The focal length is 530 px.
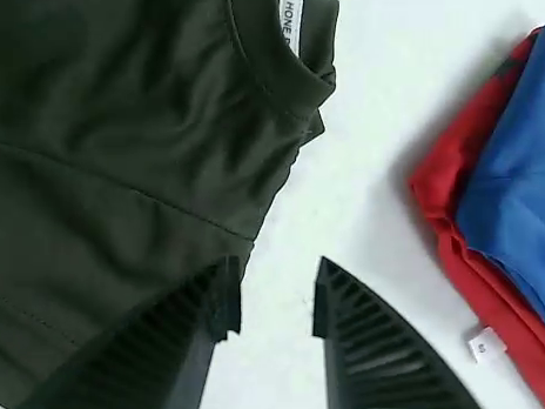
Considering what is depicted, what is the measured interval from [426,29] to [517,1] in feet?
0.209

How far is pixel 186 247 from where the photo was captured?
223 millimetres

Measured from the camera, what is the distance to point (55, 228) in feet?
0.704

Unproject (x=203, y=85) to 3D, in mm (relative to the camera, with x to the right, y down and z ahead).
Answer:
(-30, -52, 231)

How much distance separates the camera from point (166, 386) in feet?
0.294

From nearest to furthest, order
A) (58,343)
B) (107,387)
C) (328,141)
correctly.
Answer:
1. (107,387)
2. (58,343)
3. (328,141)

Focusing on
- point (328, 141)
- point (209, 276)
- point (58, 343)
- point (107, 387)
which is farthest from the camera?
point (328, 141)

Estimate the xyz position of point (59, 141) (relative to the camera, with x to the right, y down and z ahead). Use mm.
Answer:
(-87, -26, 217)

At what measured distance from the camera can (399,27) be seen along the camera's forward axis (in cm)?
27.7

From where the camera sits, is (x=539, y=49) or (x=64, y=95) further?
(x=539, y=49)

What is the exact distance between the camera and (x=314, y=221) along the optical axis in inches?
9.89

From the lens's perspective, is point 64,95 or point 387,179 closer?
point 64,95

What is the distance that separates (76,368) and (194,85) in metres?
0.159

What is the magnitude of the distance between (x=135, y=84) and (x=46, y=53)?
37 mm

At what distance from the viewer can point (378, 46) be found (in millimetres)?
272

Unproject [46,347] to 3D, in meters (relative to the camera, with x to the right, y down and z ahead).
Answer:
(-0.089, 0.056, 0.210)

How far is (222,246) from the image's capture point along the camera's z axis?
0.227m

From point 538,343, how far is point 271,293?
0.429ft

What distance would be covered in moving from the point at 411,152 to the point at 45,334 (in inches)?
7.42

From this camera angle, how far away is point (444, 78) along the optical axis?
0.281 m

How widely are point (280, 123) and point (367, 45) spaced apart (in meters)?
0.072

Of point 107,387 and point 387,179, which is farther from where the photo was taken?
point 387,179

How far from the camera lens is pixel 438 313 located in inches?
10.38
